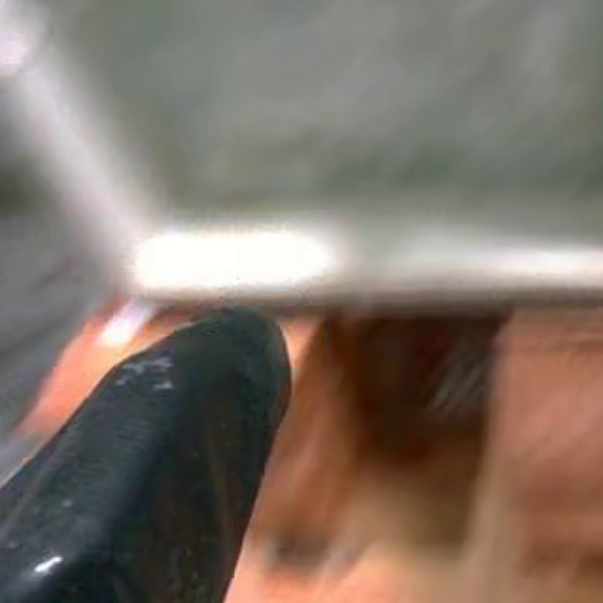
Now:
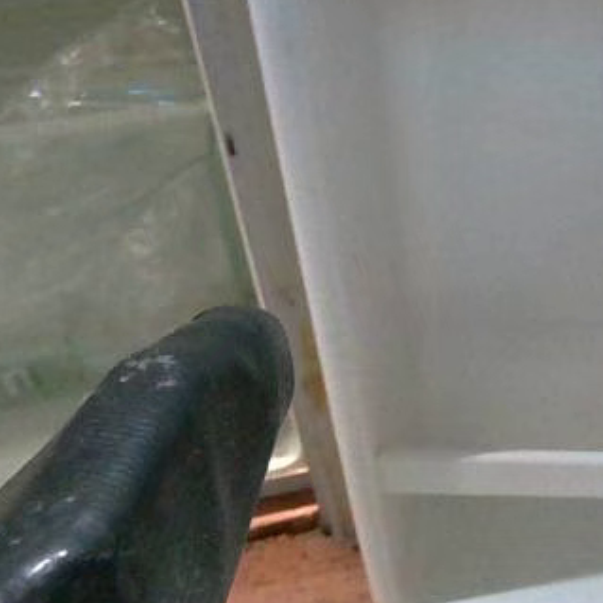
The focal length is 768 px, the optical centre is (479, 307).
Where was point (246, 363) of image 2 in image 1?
on the gripper
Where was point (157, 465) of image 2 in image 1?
on the gripper
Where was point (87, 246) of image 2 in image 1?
[499, 41]
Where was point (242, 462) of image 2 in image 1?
on the gripper
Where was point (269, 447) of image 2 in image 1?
on the gripper
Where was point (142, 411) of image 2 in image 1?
on the gripper
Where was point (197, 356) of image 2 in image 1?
on the gripper
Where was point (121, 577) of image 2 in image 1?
on the gripper
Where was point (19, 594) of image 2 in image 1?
on the gripper
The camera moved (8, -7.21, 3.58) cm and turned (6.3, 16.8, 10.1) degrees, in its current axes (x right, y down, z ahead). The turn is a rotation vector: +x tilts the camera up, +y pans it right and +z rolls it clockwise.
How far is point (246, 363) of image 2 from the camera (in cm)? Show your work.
Same point in image 1: it moves with the camera, so can't triangulate
Estimated depth ≈ 8.7 cm
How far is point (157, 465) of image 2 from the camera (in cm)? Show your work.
Same point in image 1: it moves with the camera, so can't triangulate
Estimated depth ≈ 6.4 cm
